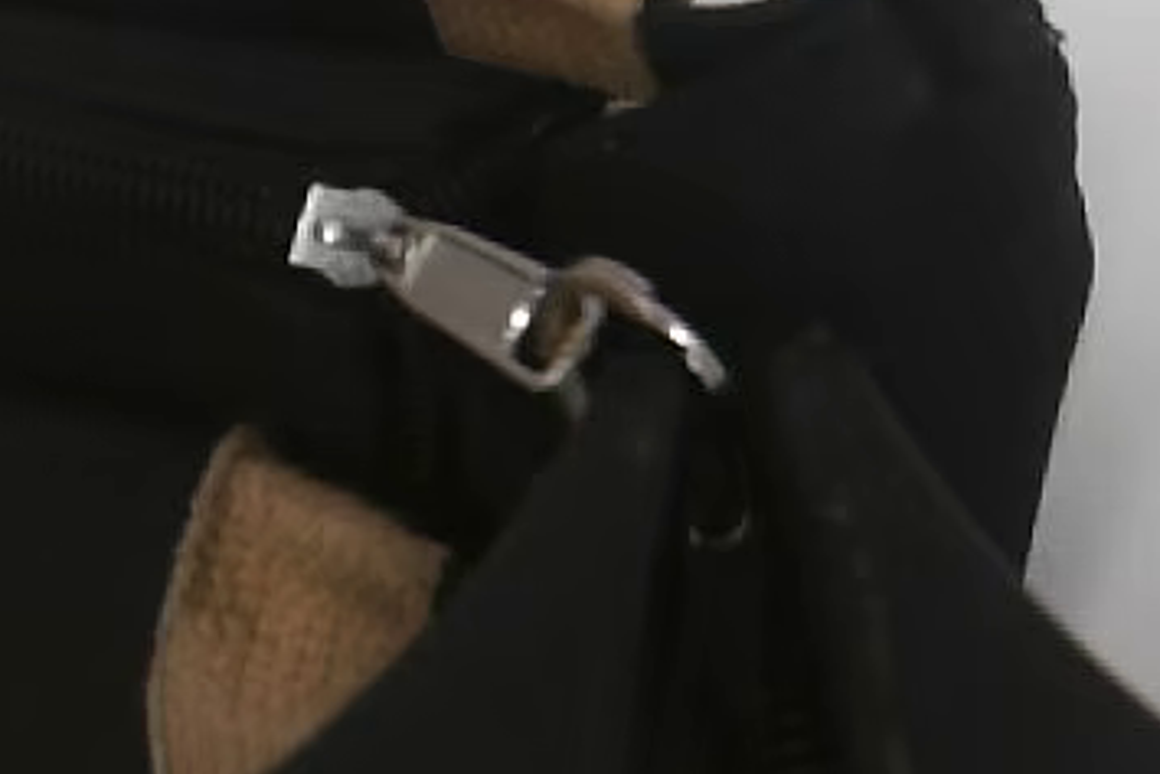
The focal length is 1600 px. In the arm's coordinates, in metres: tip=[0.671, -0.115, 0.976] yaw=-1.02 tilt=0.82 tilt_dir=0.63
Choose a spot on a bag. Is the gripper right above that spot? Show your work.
Bag: pixel (580, 638)
Where the gripper would land: (794, 680)
Gap right in the image ≈ -0.005 m
Gap up in the image ≈ -0.014 m (measured parallel to the ground, though from here the point appears above the landing spot)
Image right, in the arm's axes = (cos(yaw), sin(yaw)) = (cos(-1.02), sin(-1.02)) = (0.523, -0.852)
Image up, in the arm's axes = (-sin(yaw), cos(yaw)) = (0.852, 0.523)
Move = gap right × image right + gap up × image up = -0.005 × (0.523, -0.852) + (-0.014) × (0.852, 0.523) = (-0.015, -0.003) m
Target = tip + move = (0.671, -0.115) + (-0.015, -0.003) = (0.656, -0.118) m
Length of the move = √((-0.015)² + (-0.003)²) = 0.015 m
Lined up (within 0.02 m)? 0.015 < 0.02, so yes
